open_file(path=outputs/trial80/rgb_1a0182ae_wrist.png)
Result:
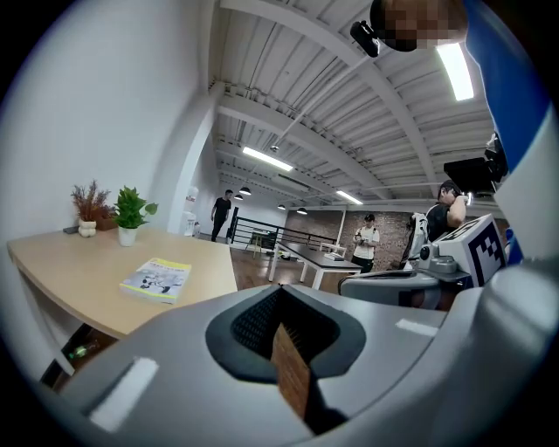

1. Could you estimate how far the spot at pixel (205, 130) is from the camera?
5.3 feet
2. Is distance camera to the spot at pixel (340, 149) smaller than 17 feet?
yes
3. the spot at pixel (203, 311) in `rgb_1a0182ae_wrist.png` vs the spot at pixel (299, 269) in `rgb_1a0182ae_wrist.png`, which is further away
the spot at pixel (299, 269) in `rgb_1a0182ae_wrist.png`
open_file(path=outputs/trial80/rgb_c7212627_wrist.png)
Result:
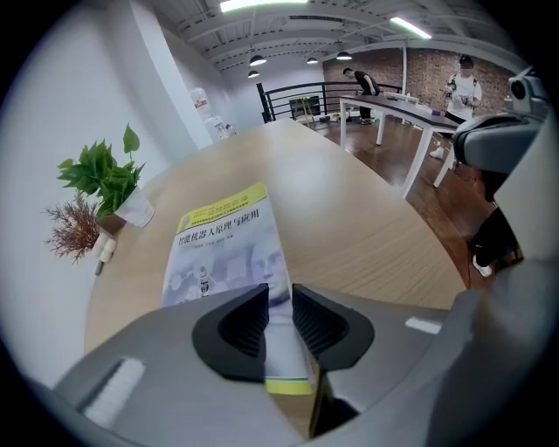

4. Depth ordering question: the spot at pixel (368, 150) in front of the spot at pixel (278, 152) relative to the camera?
no
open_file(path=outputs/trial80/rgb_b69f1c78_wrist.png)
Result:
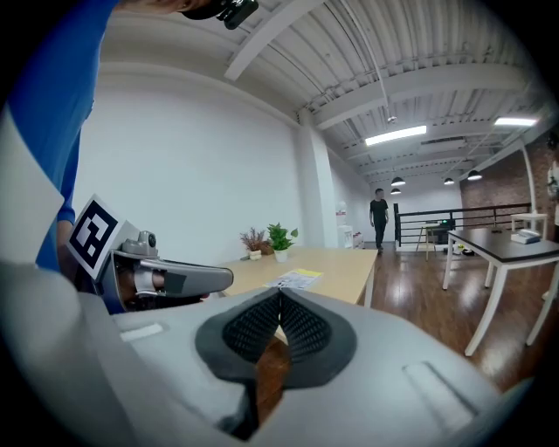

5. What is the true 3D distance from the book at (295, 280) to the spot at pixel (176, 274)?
1.9 feet
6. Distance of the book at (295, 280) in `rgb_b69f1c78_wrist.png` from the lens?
2.0 feet
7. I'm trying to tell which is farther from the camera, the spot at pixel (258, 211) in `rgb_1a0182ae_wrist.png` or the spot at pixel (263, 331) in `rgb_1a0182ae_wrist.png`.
the spot at pixel (258, 211) in `rgb_1a0182ae_wrist.png`
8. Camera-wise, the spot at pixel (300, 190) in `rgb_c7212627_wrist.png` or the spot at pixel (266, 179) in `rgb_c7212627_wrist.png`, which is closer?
the spot at pixel (300, 190) in `rgb_c7212627_wrist.png`
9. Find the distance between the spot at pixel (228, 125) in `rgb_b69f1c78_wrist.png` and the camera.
3.7 feet
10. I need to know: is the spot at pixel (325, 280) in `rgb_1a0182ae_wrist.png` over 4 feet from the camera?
yes
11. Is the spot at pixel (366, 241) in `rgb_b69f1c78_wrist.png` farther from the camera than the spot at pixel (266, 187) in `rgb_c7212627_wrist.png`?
yes
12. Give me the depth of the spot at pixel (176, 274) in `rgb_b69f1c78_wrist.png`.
0.3 feet
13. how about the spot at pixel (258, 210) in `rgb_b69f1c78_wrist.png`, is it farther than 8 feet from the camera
no
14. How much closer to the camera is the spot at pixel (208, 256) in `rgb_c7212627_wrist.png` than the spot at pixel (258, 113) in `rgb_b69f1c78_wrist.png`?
4.1 feet
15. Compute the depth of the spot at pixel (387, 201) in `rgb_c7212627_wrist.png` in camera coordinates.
0.5 feet
